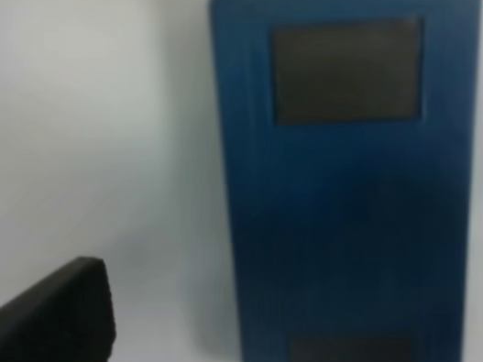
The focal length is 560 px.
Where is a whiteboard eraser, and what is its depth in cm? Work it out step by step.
Position in the image: (346, 188)
Edges: (225, 178), (471, 178)
Apparent size = 471 - 225 = 246 px
Physical size ≈ 5.4 cm
Distance from the camera = focal length * physical size / apparent size = 560 * 5.4 / 246 = 12.3 cm
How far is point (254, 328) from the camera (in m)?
0.134
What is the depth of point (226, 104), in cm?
12.1
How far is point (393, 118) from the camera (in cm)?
11.9
